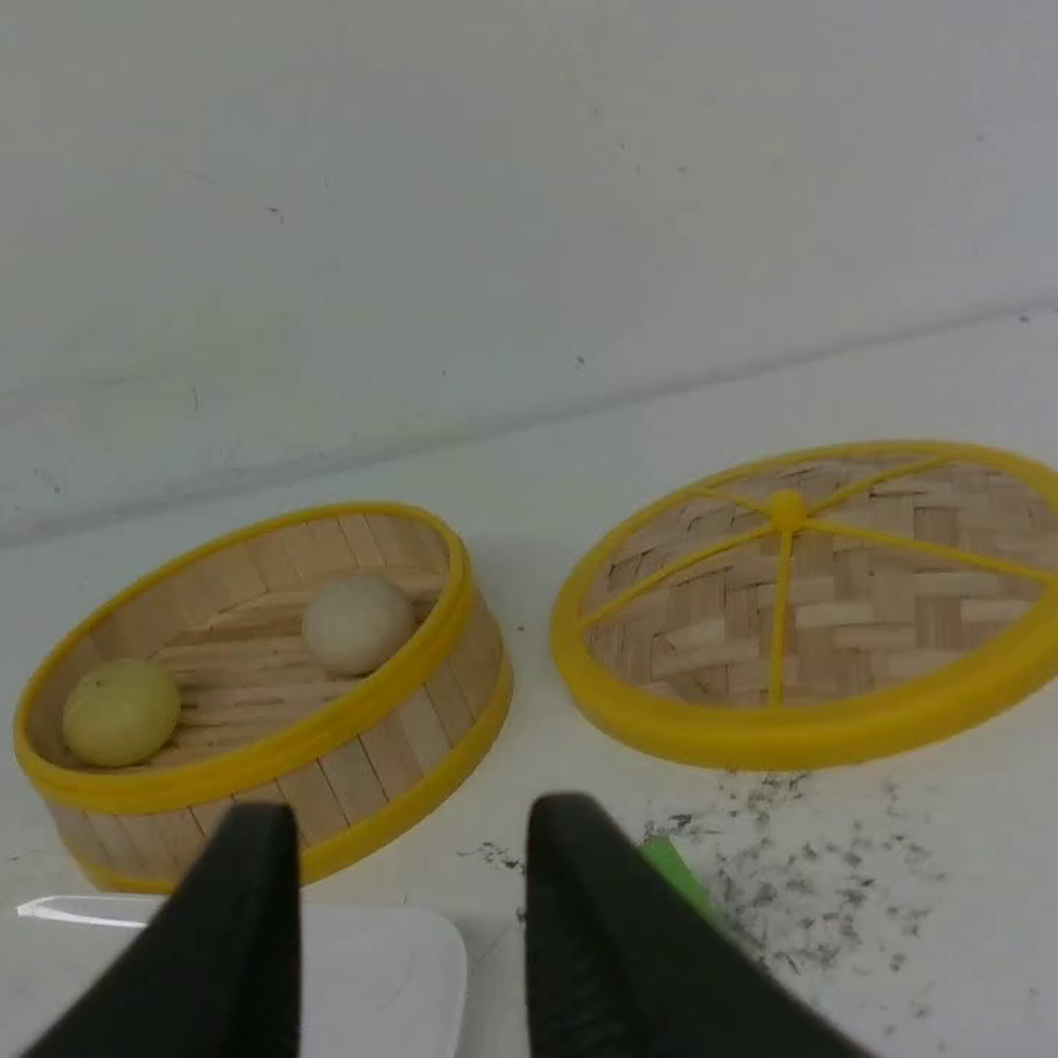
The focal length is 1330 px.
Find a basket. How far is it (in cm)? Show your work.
Pixel: (315, 739)
Edge pixels: (53, 816), (482, 601)
Size in the image = √((482 - 53)² + (816 - 601)²) = 480 px
Actual size ≈ 20.2 cm
Distance = focal length × actual size / size in the image = 1330 × 20.2 / 480 = 56.0 cm
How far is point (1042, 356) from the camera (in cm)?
67.7
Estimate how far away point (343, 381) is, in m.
0.875
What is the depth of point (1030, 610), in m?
0.478
